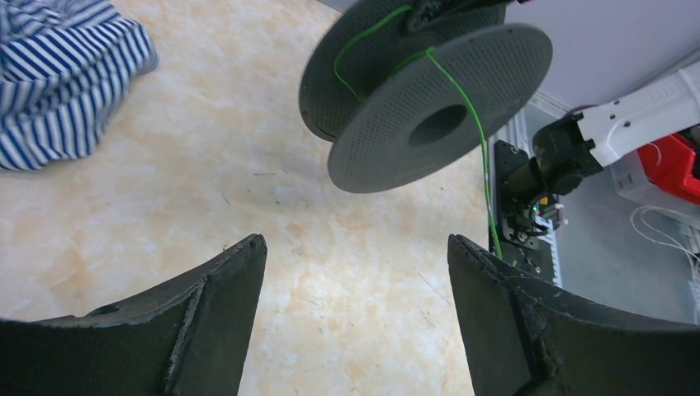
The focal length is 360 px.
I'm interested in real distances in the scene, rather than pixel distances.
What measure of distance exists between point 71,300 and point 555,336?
0.366 m

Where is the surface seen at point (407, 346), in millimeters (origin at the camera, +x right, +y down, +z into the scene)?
(58, 167, 401)

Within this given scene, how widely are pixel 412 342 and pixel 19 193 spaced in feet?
1.355

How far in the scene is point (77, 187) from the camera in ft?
1.106

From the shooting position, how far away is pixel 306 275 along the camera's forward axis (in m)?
0.390

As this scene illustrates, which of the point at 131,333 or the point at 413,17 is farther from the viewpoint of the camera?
the point at 413,17

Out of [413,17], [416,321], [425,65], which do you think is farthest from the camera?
[416,321]

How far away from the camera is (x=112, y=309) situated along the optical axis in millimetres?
74

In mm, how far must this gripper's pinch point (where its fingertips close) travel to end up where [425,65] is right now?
123

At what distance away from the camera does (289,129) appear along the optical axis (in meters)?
0.470

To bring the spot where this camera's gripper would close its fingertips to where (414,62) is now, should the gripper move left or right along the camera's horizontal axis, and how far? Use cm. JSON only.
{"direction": "right", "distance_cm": 3.4}

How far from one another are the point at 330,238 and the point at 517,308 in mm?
346

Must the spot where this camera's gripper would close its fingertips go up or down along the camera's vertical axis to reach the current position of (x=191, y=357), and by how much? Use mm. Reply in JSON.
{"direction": "down", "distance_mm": 19}

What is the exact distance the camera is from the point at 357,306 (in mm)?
398

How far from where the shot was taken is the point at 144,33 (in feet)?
1.340

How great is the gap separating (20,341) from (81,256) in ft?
1.110

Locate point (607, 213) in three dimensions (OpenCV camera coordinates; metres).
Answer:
(0.483, 0.029, 0.678)

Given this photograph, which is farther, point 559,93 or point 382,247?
point 559,93

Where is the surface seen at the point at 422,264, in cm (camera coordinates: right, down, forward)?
(8.5, 8.5, 45.9)

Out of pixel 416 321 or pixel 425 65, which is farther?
pixel 416 321

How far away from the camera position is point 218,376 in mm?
99

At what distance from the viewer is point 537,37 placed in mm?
232

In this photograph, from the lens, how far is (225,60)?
1.567 ft

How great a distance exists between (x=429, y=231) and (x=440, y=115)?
8.89 inches

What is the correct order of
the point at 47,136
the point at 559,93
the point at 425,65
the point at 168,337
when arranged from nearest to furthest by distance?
the point at 168,337 < the point at 425,65 < the point at 47,136 < the point at 559,93

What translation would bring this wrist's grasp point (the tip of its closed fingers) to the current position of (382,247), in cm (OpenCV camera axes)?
(3.3, 4.2, 29.7)
